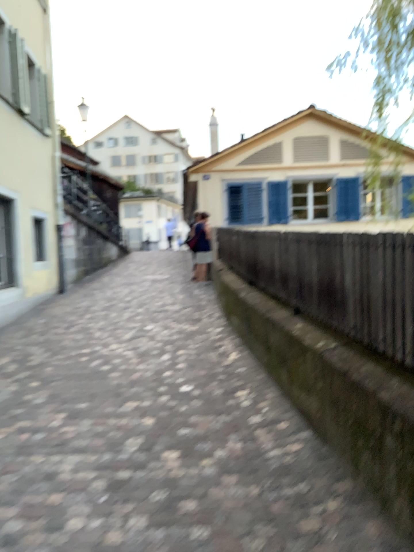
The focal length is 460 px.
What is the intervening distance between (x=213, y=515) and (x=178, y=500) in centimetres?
21

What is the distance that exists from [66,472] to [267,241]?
8.73ft

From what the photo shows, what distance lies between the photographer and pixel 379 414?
82.5 inches

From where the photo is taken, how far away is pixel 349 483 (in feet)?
7.71

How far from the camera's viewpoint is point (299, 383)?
10.5 ft

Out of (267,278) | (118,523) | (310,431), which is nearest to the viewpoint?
(118,523)

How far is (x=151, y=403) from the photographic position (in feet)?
11.6

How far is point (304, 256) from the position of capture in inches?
133

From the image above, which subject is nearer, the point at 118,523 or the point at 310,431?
the point at 118,523

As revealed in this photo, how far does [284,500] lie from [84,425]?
150 centimetres

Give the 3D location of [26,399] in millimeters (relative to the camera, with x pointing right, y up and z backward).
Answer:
(-1406, -1006, -3617)

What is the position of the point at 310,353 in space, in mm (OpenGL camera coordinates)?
(665, -533, -2951)

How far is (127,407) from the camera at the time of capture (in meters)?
3.46

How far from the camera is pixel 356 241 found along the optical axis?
2.47 metres

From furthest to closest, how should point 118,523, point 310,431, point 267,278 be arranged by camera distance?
point 267,278 → point 310,431 → point 118,523

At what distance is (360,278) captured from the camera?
2.43 meters

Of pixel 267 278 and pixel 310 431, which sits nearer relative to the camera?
pixel 310 431

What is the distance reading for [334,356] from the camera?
102 inches

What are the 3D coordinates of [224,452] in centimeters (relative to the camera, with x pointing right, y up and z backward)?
(11, -110, -279)

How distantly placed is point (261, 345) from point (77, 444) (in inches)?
82.7

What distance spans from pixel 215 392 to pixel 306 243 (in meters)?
1.41

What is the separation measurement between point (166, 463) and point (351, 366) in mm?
1193
